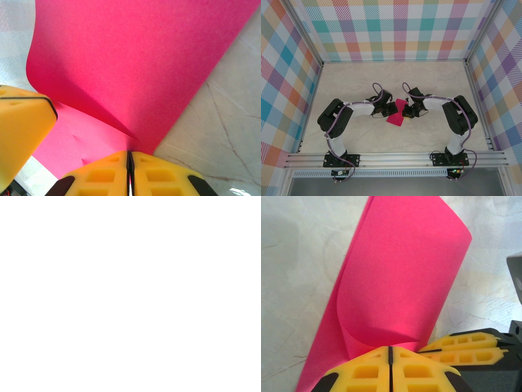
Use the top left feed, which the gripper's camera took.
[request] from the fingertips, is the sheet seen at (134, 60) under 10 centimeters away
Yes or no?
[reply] yes
